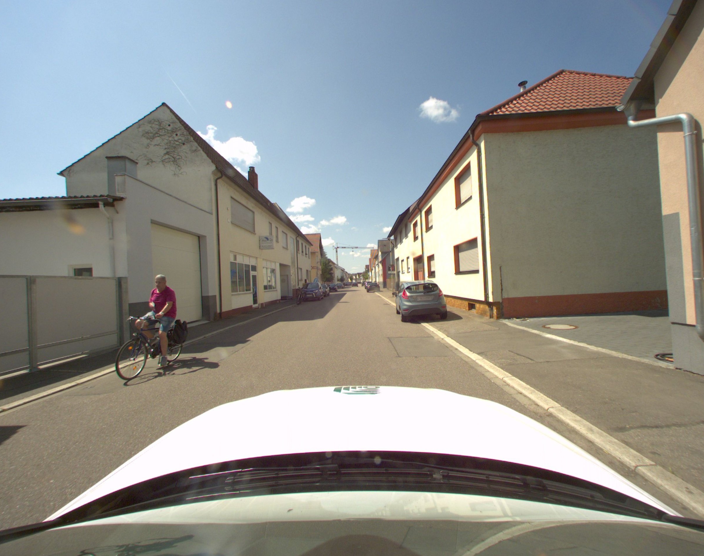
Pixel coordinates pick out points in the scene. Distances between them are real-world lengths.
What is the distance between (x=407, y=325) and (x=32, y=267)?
11.2 meters

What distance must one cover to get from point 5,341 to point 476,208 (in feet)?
40.9

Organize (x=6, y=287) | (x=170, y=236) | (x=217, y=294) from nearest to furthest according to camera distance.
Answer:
(x=6, y=287), (x=170, y=236), (x=217, y=294)

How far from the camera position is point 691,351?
3848 millimetres

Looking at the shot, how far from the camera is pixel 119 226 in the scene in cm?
805

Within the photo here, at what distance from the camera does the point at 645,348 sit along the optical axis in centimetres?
507

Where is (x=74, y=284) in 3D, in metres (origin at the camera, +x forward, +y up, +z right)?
(6.59, -0.16, -6.44)

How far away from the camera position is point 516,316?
9.18 meters

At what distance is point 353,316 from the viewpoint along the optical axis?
480 inches

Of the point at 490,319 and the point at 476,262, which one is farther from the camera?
the point at 476,262

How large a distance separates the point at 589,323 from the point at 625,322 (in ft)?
2.53

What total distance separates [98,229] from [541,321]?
42.8ft

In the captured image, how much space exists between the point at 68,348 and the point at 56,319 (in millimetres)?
708

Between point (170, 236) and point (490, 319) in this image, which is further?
point (170, 236)

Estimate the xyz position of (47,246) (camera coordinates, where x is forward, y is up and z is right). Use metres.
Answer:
(8.07, 0.89, -8.63)

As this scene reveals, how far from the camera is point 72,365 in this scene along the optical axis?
613cm

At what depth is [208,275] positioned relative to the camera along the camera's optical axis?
1246 centimetres

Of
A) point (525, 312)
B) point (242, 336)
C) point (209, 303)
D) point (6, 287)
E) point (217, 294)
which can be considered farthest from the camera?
point (217, 294)

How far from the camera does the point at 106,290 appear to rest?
7407 mm

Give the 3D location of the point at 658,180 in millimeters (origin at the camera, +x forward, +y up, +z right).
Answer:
(4116, 1402, 4473)

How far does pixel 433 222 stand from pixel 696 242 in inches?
497

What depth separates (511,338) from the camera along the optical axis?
661 cm
